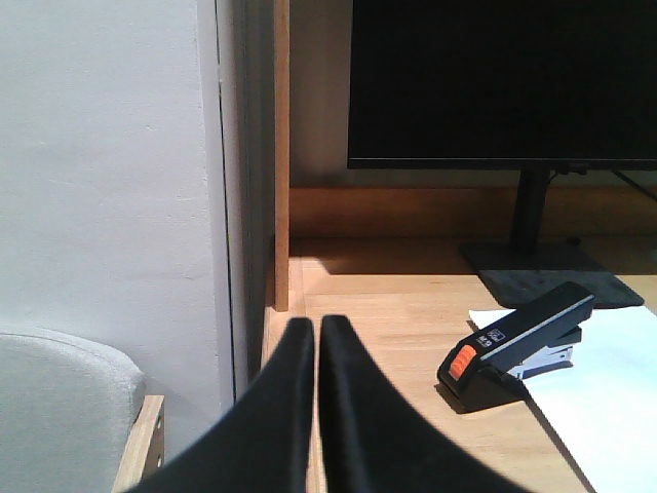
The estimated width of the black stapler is 62 mm.
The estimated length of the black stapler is 142 mm.
